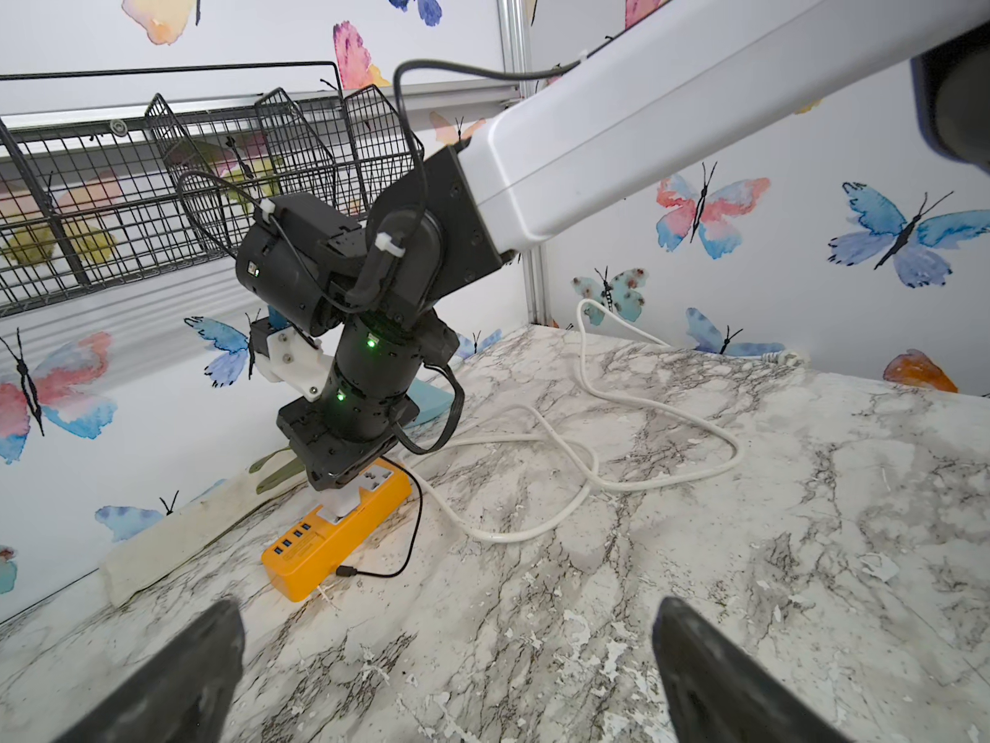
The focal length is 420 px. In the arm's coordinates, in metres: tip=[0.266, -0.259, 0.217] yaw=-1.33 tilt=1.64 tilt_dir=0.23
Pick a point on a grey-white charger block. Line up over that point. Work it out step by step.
Grey-white charger block: at (339, 499)
Going straight down, the gripper lands: below the image
Offset right in the image: about -0.127 m
Offset up in the image: about 0.271 m
Image right, in the arm's axes = (cos(yaw), sin(yaw)) = (cos(-1.33), sin(-1.33)) = (0.238, -0.971)
Image up, in the arm's axes = (-sin(yaw), cos(yaw)) = (0.971, 0.238)
Move = offset right * image right + offset up * image up = -0.127 * (0.238, -0.971) + 0.271 * (0.971, 0.238) = (0.233, 0.188) m
Target = tip + move = (0.266, -0.259) + (0.233, 0.188) = (0.499, -0.071) m
Distance to move = sqrt(0.233^2 + 0.188^2) = 0.299 m
Lined up before the move (within 0.02 m)? 0.299 >= 0.02, so no
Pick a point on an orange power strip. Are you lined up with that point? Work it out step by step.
Orange power strip: at (336, 543)
Going straight down, the gripper lands: below the image
Offset right in the image: about -0.125 m
Offset up in the image: about 0.233 m
Image right, in the arm's axes = (cos(yaw), sin(yaw)) = (cos(-1.33), sin(-1.33)) = (0.238, -0.971)
Image up, in the arm's axes = (-sin(yaw), cos(yaw)) = (0.971, 0.238)
Move = offset right * image right + offset up * image up = -0.125 * (0.238, -0.971) + 0.233 * (0.971, 0.238) = (0.196, 0.177) m
Target = tip + move = (0.266, -0.259) + (0.196, 0.177) = (0.462, -0.082) m
Distance to move = sqrt(0.196^2 + 0.177^2) = 0.264 m
Lined up (within 0.02 m)? 0.264 >= 0.02, so no
